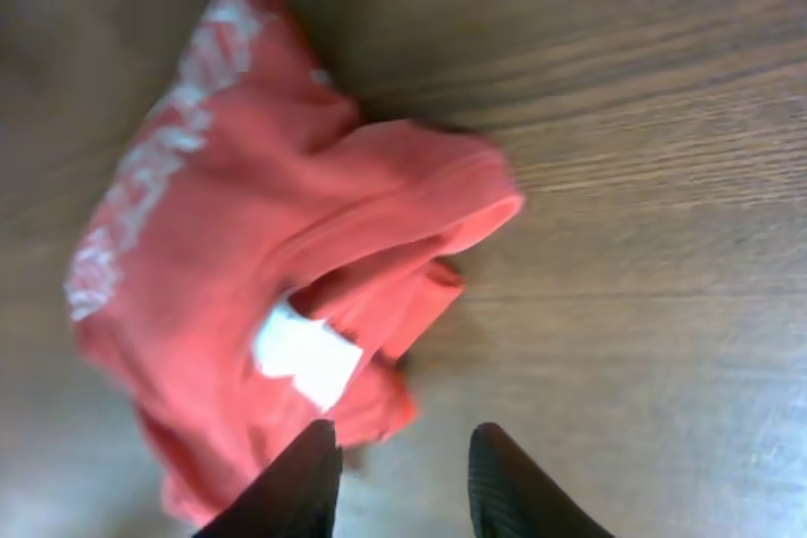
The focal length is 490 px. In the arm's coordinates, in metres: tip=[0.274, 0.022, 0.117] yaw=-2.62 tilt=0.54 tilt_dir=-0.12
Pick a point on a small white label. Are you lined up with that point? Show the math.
Small white label: pixel (302, 351)
Where the gripper would land: (531, 320)
Offset right in the image ~ -0.090 m
Offset up in the image ~ -0.015 m
Image right, in the arm's axes = (cos(yaw), sin(yaw)) = (cos(-2.62), sin(-2.62)) = (-0.867, -0.498)
Image up, in the arm's axes = (-sin(yaw), cos(yaw)) = (0.498, -0.867)
Move = offset right * image right + offset up * image up = -0.090 * (-0.867, -0.498) + (-0.015) * (0.498, -0.867) = (0.071, 0.058) m
Goal = tip + move = (0.274, 0.022) + (0.071, 0.058) = (0.345, 0.080) m
Length of the move = sqrt(0.071**2 + 0.058**2) = 0.092 m
Lined up (within 0.02 m)? 0.092 >= 0.02, so no
